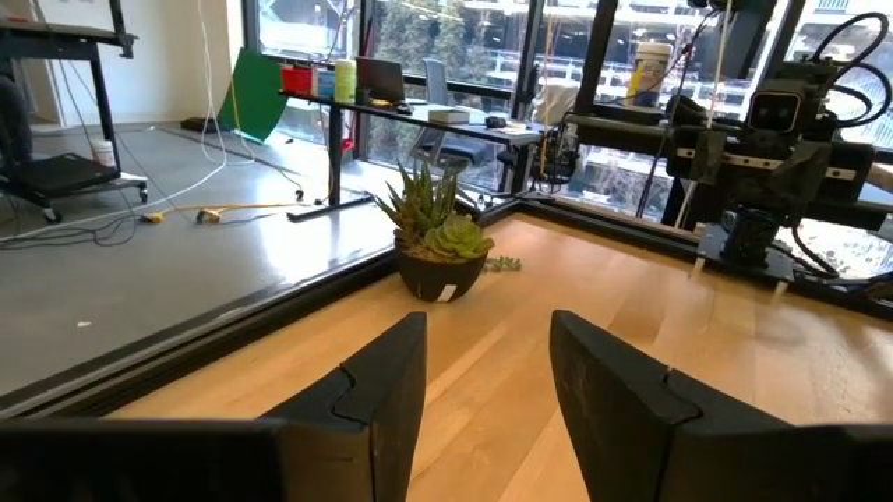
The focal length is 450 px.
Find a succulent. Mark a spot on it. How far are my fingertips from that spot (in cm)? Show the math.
Where the fingertips would meet: pixel (492, 334), depth: about 11.0 cm
Succulent: pixel (456, 241), depth: about 46.7 cm
Ahead = object depth - fingertip depth = 46.7 - 11.0 = 35.7 cm
Right of the fingertips: about -0.4 cm
Down from the fingertips: about -3.3 cm
Distance = sqrt(ahead^2 + right^2 + down^2) = sqrt(35.7^2 + (-0.4)^2 + (-3.3)^2) = 35.9 cm
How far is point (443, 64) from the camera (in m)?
3.40
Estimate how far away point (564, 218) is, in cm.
78.6
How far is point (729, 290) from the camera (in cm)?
61.1
